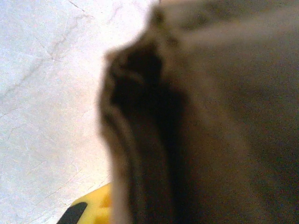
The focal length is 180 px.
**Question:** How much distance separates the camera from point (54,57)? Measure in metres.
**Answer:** 0.189 metres

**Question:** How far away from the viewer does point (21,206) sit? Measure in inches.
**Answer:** 6.7 inches

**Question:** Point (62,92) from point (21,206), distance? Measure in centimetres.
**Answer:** 11.6 centimetres

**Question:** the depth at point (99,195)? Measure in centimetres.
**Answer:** 6.7 centimetres

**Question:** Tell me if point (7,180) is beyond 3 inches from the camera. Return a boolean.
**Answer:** true

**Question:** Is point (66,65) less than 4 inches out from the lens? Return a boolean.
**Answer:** false

